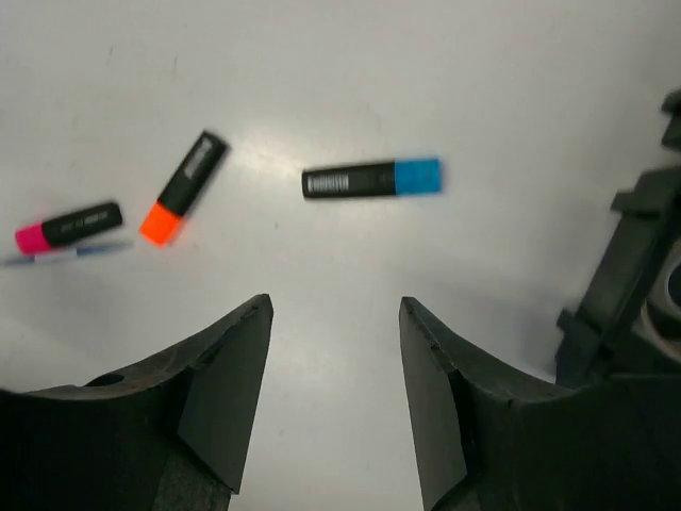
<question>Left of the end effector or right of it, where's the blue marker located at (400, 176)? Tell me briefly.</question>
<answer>Right, as far as I can tell.</answer>
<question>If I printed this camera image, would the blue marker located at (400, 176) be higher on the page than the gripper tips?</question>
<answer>Yes.</answer>
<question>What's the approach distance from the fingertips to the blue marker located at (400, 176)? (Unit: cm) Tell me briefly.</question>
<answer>15.6 centimetres from the fingertips.</answer>
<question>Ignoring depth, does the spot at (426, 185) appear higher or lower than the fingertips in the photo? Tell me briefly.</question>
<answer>In the photo, the spot at (426, 185) appears higher than the fingertips.</answer>
